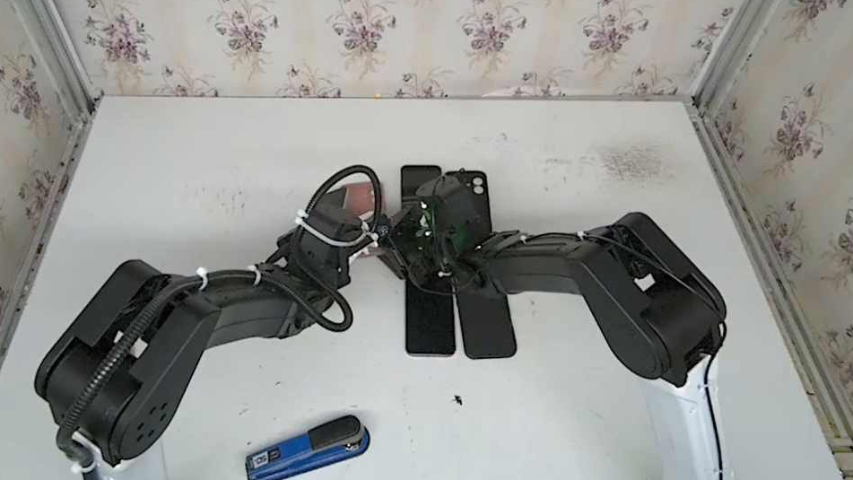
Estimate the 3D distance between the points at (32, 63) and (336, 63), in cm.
52.1
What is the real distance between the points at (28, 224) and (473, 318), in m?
0.746
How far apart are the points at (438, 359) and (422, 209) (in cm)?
22.1
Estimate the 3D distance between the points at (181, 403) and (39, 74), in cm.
83.5
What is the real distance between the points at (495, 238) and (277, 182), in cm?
43.0
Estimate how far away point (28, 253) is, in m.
1.070
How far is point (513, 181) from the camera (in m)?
1.116
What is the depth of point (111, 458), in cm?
48.7
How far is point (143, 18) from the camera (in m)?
1.169
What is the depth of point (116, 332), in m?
0.537
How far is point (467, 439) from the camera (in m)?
0.849
